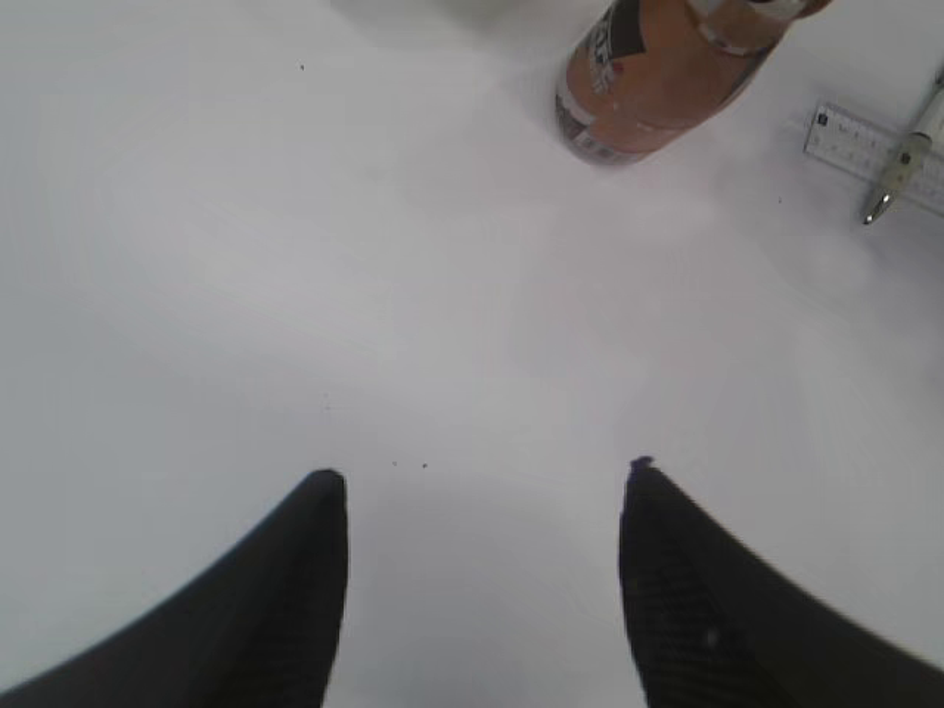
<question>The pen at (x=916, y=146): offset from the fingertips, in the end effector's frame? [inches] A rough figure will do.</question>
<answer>Move 9 inches right, 1 inch up and 11 inches forward.</answer>
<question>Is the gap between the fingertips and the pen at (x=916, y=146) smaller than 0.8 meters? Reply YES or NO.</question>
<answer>YES.</answer>
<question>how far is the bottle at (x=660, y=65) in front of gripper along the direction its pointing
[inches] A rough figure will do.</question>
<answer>6 inches forward.</answer>
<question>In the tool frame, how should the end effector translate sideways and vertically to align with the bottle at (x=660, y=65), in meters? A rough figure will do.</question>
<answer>Shift 0.06 meters right and 0.07 meters up.</answer>
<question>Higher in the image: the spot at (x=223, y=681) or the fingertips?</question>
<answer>The fingertips are higher in the image.</answer>
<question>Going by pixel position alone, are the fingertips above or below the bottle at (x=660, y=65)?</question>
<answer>The fingertips appear below the bottle at (x=660, y=65) in the photo.</answer>
